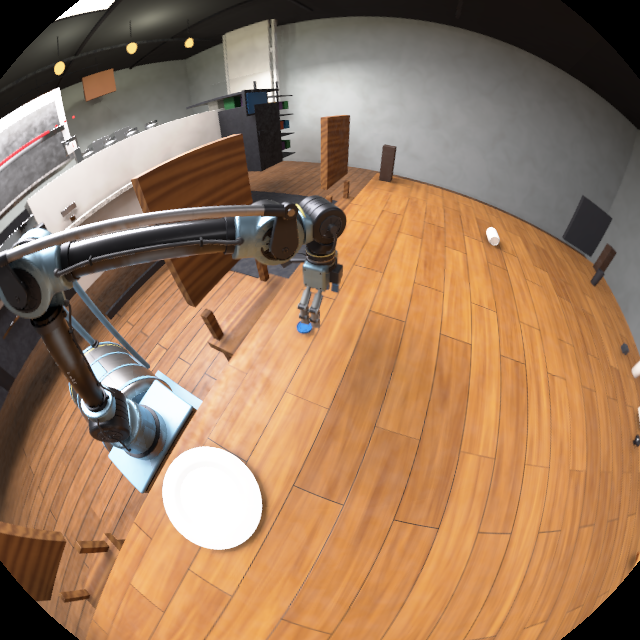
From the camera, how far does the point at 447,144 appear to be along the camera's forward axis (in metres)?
3.085

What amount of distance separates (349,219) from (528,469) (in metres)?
1.261

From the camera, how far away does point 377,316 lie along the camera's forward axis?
29.30 inches

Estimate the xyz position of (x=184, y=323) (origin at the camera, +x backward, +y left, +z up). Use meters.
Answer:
(-1.725, 1.086, -0.028)

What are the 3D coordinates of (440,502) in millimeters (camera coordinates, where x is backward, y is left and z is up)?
(-398, -280, -424)

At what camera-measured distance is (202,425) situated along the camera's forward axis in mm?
525

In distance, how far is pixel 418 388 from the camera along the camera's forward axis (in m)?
0.590

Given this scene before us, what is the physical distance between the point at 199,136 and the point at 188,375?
2.373 m

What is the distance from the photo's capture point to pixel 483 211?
135.9 cm

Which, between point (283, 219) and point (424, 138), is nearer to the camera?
point (283, 219)

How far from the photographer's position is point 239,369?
2.067 ft

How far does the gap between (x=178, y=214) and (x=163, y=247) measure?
8.3 cm

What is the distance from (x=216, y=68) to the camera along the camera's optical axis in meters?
2.973

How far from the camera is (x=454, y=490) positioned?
16.19 inches

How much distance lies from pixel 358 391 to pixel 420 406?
169 mm

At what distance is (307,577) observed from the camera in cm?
30.1

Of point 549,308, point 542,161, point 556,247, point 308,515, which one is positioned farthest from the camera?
point 542,161

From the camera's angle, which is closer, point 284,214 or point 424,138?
point 284,214

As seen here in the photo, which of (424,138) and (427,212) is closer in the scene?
(427,212)

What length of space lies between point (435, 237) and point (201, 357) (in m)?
1.629

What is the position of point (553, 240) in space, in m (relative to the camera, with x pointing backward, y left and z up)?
(-1.244, -1.927, 0.656)

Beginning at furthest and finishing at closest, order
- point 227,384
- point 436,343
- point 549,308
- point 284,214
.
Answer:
point 549,308 > point 436,343 > point 227,384 > point 284,214

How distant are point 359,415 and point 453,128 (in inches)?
187.93
